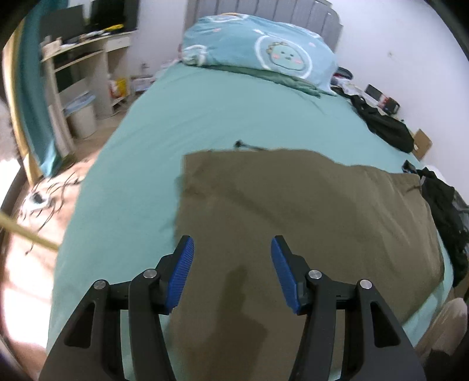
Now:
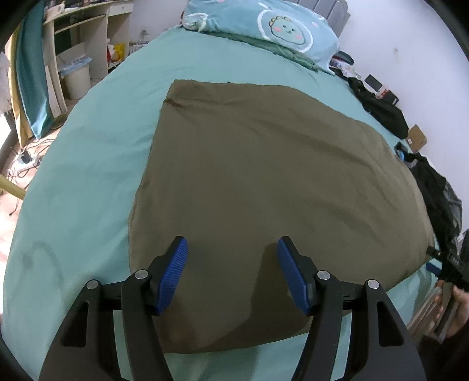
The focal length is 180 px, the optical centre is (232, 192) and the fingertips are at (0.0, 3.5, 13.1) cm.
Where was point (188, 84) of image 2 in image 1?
[202, 155]
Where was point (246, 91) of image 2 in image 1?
[257, 157]
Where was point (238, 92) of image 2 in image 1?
[249, 158]
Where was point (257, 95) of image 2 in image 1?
[268, 160]
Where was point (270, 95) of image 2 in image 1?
[280, 160]
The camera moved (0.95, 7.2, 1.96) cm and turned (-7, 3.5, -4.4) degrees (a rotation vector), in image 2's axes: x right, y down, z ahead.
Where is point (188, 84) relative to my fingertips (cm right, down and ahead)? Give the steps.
Same point in image 1: (202, 155)
Lens distortion: too large to triangulate
Depth: about 23.6 cm
Right of the camera: about -6.7 cm
Down from the camera: about -16.6 cm
From the fingertips = (right, down, depth) - fingertips = (-6.7, -16.6, 23.6) - (0.0, 3.5, 13.1) = (-6.7, -20.1, 10.5) cm
Is that point where the fingertips would close? no
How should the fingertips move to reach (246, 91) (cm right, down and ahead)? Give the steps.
Same point in image 1: (257, 157)
Lens distortion: too large to triangulate
Depth: about 25.1 cm
Right of the camera: about 2.2 cm
Down from the camera: about -15.9 cm
From the fingertips = (right, down, depth) - fingertips = (2.2, -15.9, 25.1) - (0.0, 3.5, 13.1) = (2.2, -19.4, 12.0) cm
Is that point where the fingertips would close? no
